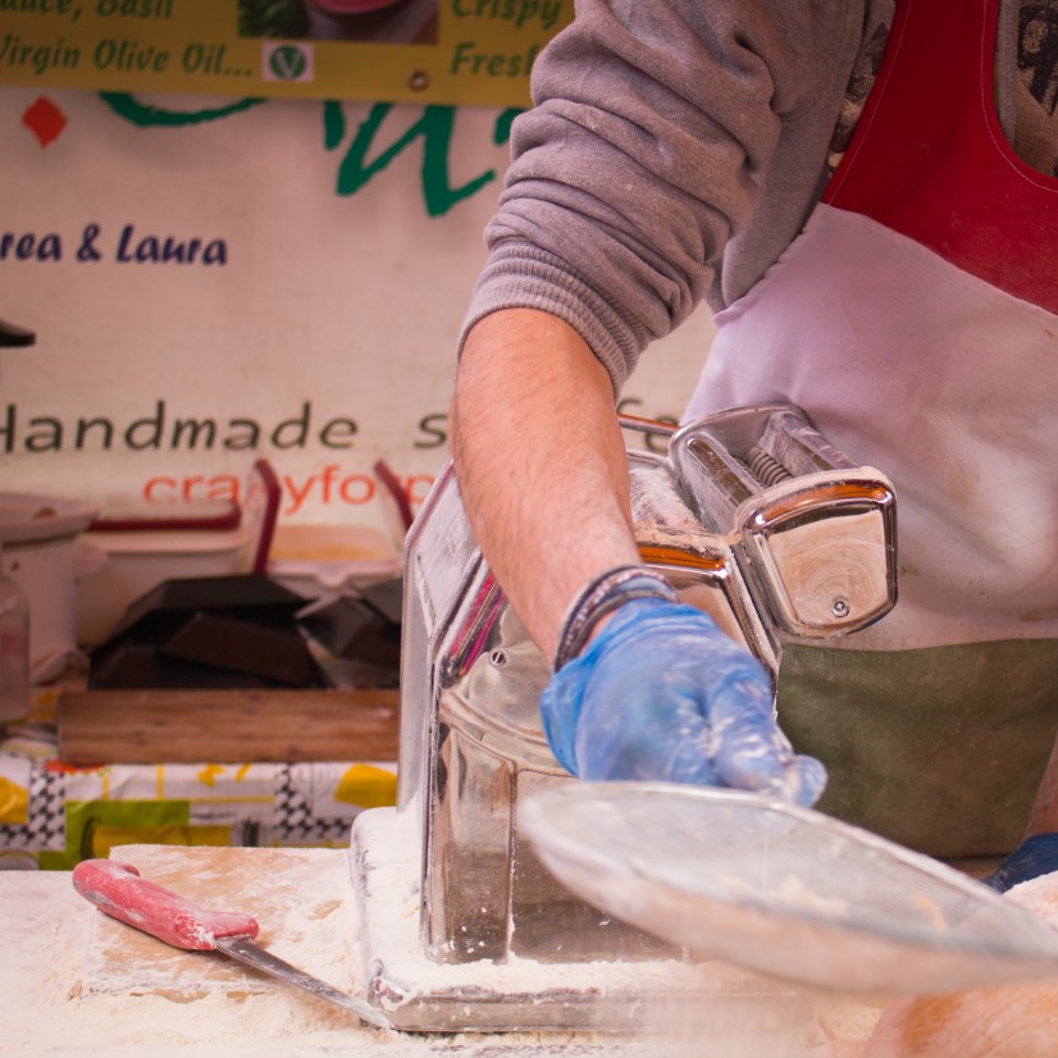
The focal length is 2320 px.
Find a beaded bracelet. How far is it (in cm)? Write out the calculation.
Location: (605, 606)
Edge pixels: (552, 656), (652, 570)
Size in pixels = sqrt((652 - 552)^2 + (656 - 570)^2) = 132 px
Actual size ≈ 6.3 cm
Distance from the camera = focal length * actual size / size in pixels = 2320 * 6.3 / 132 = 110.7 cm
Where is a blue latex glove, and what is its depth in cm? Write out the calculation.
Location: (671, 707)
Edge pixels: (560, 669), (824, 771)
Size in pixels = sqrt((824 - 560)^2 + (771 - 669)^2) = 283 px
Actual size ≈ 12.7 cm
Distance from the camera = focal length * actual size / size in pixels = 2320 * 12.7 / 283 = 104.1 cm
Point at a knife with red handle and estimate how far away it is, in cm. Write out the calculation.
Location: (196, 926)
Edge pixels: (73, 870), (391, 1022)
Size in pixels = sqrt((391 - 73)^2 + (1022 - 870)^2) = 352 px
Actual size ≈ 20.4 cm
Distance from the camera = focal length * actual size / size in pixels = 2320 * 20.4 / 352 = 134.5 cm
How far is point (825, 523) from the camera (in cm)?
130.0
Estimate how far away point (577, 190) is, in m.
1.29
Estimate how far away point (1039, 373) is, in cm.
156.8
